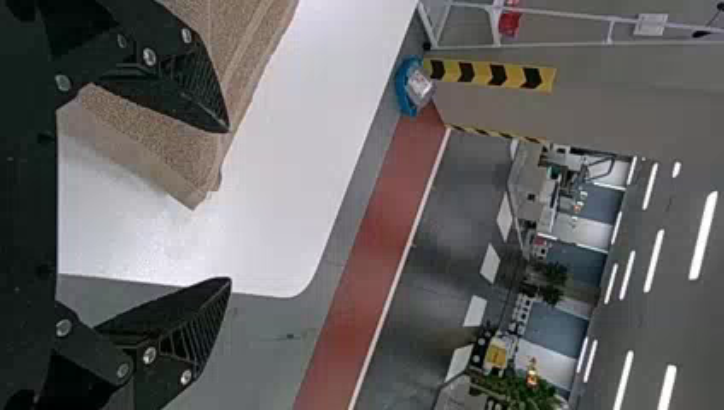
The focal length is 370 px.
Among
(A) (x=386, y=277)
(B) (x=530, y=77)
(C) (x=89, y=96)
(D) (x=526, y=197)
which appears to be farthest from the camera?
(D) (x=526, y=197)

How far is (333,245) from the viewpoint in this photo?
79.28 inches

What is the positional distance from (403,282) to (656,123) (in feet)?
6.691

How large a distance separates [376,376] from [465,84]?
7.989 feet

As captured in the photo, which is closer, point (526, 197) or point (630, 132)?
point (630, 132)

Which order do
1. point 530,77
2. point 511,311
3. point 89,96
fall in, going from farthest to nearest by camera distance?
1. point 511,311
2. point 530,77
3. point 89,96

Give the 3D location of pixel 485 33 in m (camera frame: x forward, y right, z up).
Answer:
(2.202, 0.706, 1.016)

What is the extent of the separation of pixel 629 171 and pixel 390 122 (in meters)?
12.300

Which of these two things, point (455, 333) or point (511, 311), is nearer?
point (455, 333)

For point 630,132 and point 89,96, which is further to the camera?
point 630,132

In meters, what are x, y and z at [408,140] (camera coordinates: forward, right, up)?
(2.518, 0.280, 0.423)

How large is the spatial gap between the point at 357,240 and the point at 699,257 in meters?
5.164

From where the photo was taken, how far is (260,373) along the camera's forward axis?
1730mm

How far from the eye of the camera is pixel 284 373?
1.905m

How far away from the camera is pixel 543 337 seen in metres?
13.093

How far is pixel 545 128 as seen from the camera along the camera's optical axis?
8.121 feet

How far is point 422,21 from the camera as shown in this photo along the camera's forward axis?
2.225 meters

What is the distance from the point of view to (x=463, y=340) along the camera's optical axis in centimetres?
668.0

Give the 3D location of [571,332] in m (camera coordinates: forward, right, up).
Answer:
(12.760, 7.058, -4.471)

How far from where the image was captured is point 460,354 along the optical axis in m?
6.751

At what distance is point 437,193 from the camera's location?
3342 millimetres

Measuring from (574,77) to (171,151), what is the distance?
217.5 centimetres

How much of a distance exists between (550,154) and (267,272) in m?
9.077
